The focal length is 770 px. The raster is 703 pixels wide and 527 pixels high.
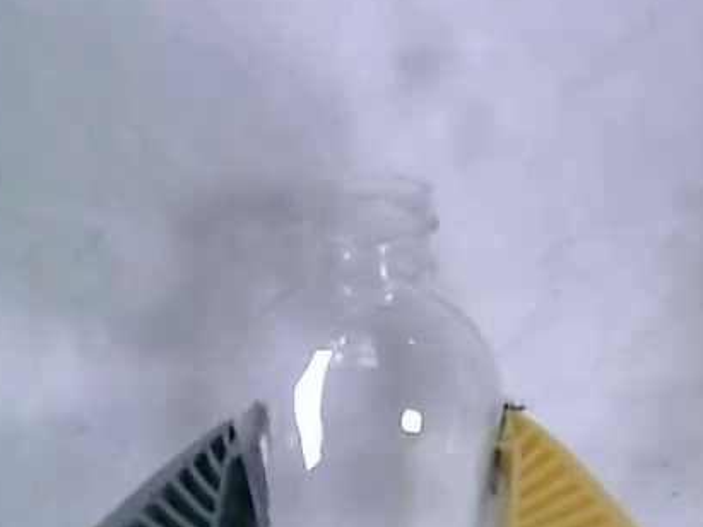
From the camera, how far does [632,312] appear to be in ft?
0.425

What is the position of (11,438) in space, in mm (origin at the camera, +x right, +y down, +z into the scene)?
(-61, 31, 137)

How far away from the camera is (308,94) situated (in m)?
0.122

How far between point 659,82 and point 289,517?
0.090 m

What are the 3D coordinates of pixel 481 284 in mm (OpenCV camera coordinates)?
(22, 4, 129)

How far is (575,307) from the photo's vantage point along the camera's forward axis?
0.425 ft

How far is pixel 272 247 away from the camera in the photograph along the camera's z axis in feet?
0.419

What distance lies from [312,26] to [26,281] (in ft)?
0.205

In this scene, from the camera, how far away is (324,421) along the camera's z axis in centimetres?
12.2

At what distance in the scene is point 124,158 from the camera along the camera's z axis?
0.125 meters

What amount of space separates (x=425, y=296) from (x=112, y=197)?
2.08 inches

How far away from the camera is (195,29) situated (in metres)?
0.120

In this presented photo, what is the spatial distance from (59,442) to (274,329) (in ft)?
0.150

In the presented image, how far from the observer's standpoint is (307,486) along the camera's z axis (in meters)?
0.124

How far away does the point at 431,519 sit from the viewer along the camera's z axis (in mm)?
126

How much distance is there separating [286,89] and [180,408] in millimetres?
57

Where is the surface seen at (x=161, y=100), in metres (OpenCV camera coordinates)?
(-0.029, -0.025, 0.122)

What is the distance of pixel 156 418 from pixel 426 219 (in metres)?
0.059
